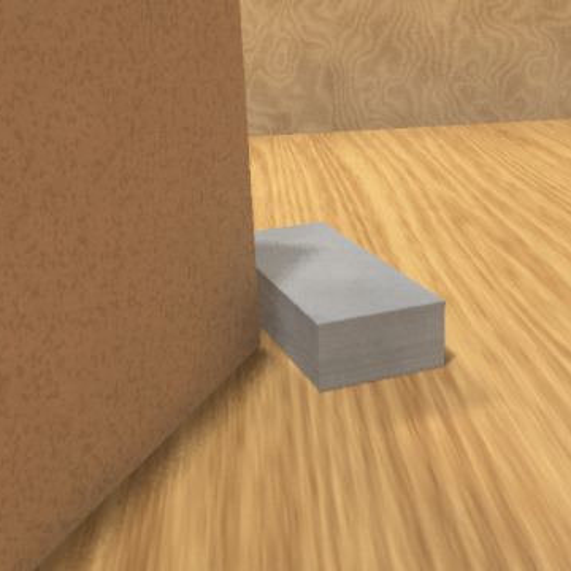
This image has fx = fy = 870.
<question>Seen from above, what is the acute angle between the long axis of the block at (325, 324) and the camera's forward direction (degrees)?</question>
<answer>19</answer>
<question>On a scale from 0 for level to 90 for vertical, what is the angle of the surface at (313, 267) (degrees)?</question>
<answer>0</answer>
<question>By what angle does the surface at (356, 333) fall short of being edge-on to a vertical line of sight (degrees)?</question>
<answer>0</answer>
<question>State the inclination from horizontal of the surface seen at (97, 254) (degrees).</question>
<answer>90</answer>
